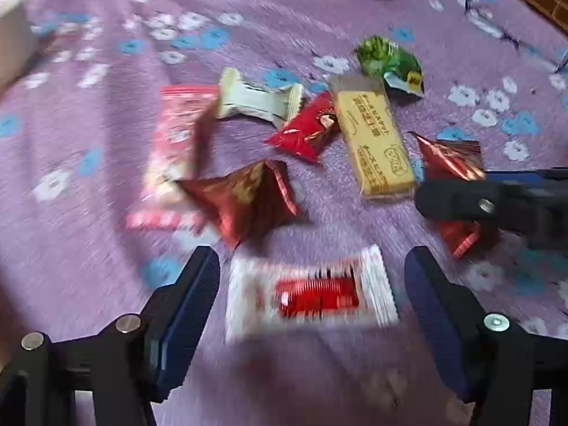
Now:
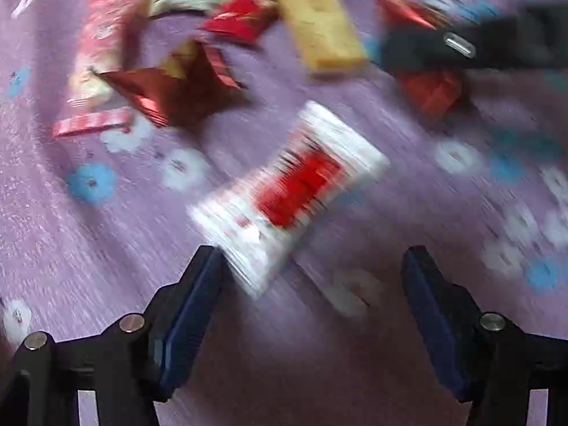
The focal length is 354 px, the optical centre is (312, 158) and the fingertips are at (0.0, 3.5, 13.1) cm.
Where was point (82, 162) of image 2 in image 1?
[155, 255]
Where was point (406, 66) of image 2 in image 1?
[441, 216]
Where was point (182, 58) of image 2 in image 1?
[254, 185]
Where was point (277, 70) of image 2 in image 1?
[334, 188]
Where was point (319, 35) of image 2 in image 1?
[373, 161]
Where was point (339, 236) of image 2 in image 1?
[373, 342]
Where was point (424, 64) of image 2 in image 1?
[456, 217]
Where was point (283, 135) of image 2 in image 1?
[337, 252]
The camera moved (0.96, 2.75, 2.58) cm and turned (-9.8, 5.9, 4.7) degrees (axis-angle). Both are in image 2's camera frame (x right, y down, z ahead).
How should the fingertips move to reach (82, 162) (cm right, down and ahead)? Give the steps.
Match in image 1: (155, 255)
Lens distortion: too large to triangulate
Depth ≈ 13.4 cm
Right of the camera ≈ -10.3 cm
Down from the camera ≈ 0.2 cm
Offset = (right, down, depth) - fingertips = (-10.3, 0.2, 13.4) - (0.0, 3.5, 13.1) = (-10.3, -3.3, 0.3) cm
Between the fingers? no
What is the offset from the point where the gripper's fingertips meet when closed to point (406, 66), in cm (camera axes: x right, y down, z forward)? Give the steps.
Match in image 1: (441, 216)
Lens distortion: too large to triangulate
Depth ≈ 13.2 cm
Right of the camera ≈ 3.7 cm
Down from the camera ≈ -3.6 cm
Offset = (right, down, depth) - fingertips = (3.7, -3.6, 13.2) - (0.0, 3.5, 13.1) = (3.7, -7.1, 0.1) cm
Between the fingers? no
